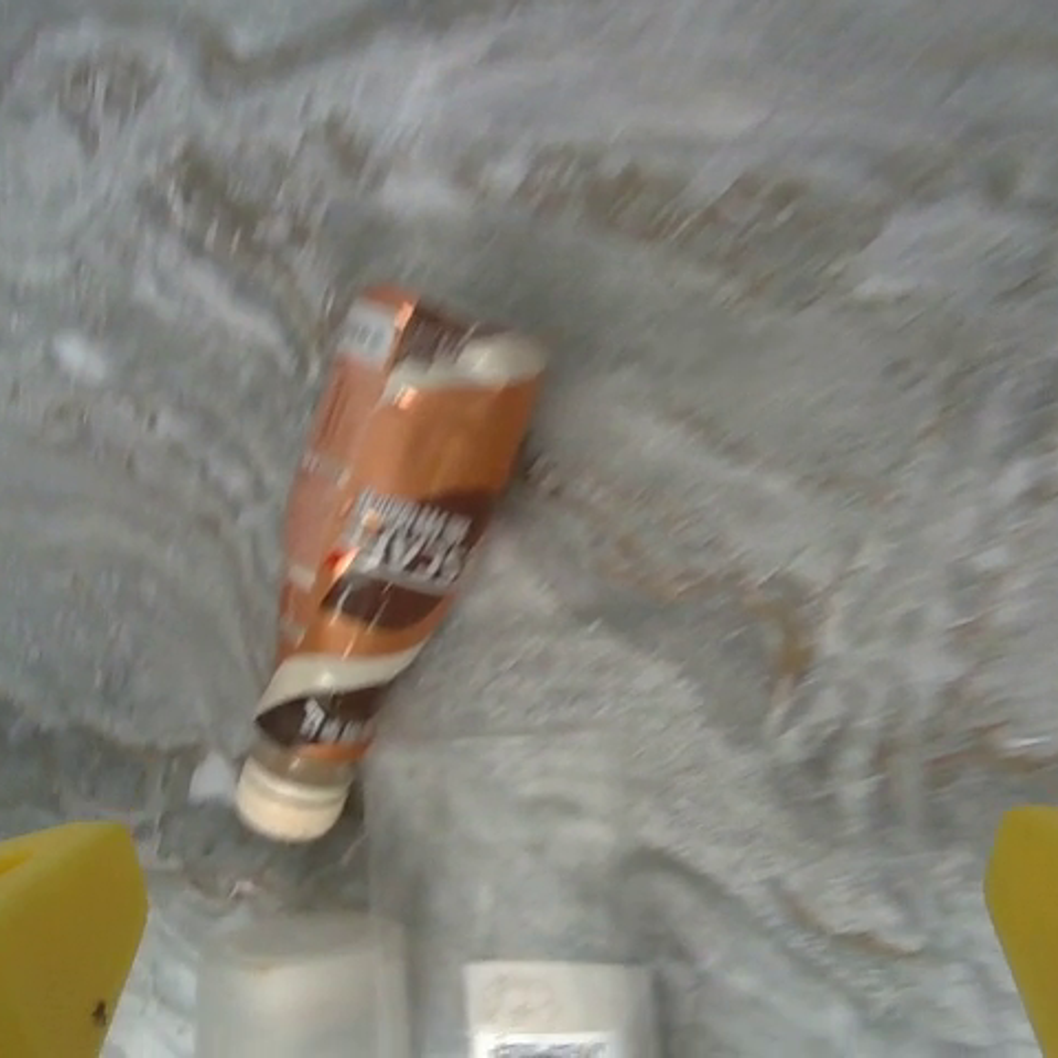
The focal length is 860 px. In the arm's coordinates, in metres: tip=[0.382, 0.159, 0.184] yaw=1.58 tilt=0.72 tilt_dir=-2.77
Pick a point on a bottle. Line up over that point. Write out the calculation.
Bottle: at (424, 417)
Where the gripper would land: (735, 770)
Gap right in the image ≈ -0.067 m
Gap up in the image ≈ 0.093 m
Image right, in the arm's axes = (cos(yaw), sin(yaw)) = (cos(1.58), sin(1.58)) = (-0.009, 1.000)
Image up, in the arm's axes = (-sin(yaw), cos(yaw)) = (-1.000, -0.009)
Move = gap right × image right + gap up × image up = -0.067 × (-0.009, 1.000) + 0.093 × (-1.000, -0.009) = (-0.092, -0.068) m
New position = tip + move = (0.382, 0.159) + (-0.092, -0.068) = (0.290, 0.091) m
Distance to move = √((-0.092)² + (-0.068)²) = 0.114 m
Lined up to begin with (within 0.02 m)? 0.114 ≥ 0.02, so no
